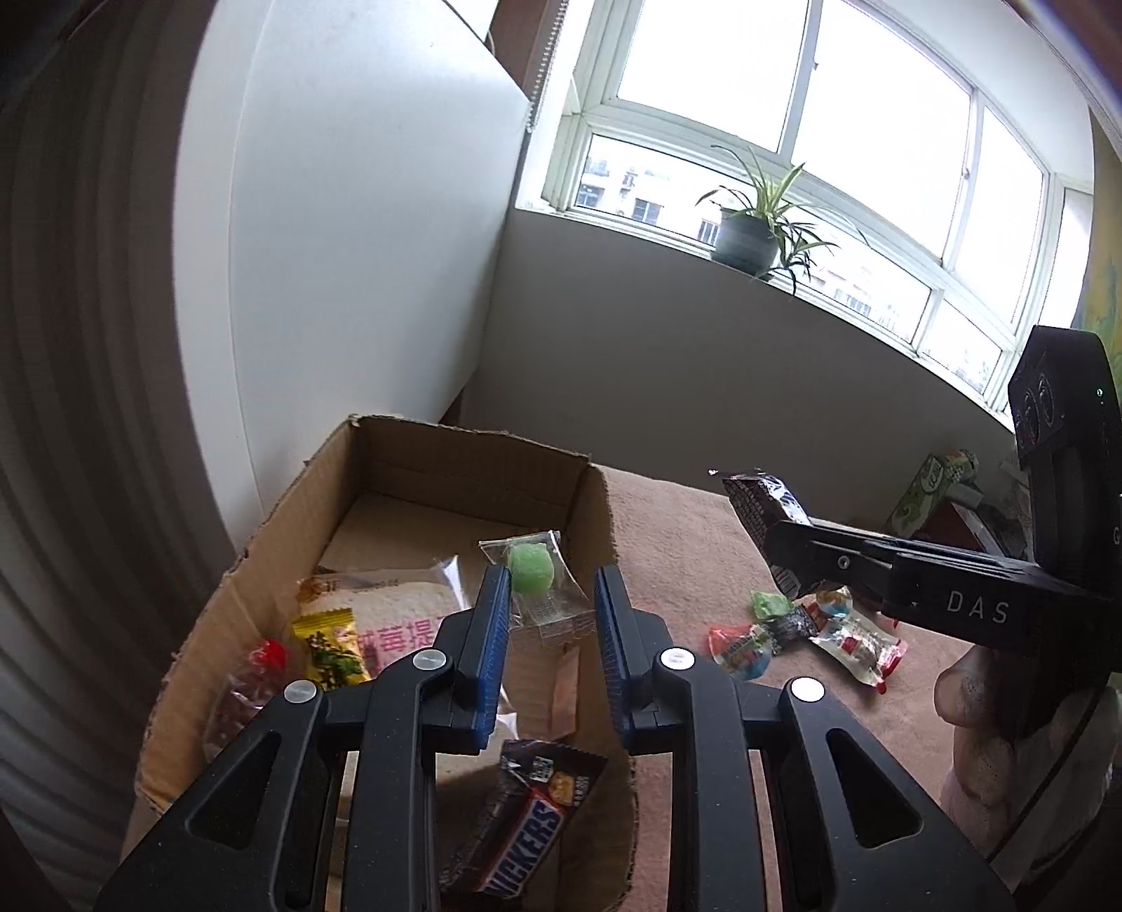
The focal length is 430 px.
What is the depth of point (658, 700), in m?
0.07
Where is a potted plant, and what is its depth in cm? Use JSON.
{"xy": [761, 238], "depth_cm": 68.3}
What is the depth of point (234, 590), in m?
0.14
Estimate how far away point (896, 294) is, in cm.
126.0
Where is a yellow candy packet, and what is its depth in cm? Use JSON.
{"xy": [329, 635], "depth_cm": 15.0}
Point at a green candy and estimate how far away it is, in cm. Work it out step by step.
Pixel: (527, 562)
Endpoints: (508, 568), (554, 568)
Span in the image = 554 - 508 = 46 px
Real span ~ 1.3 cm
Depth = focal length * real span / span in the image = 430 * 1.3 / 46 = 12.2 cm
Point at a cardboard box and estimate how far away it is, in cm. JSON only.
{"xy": [391, 492], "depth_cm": 28.9}
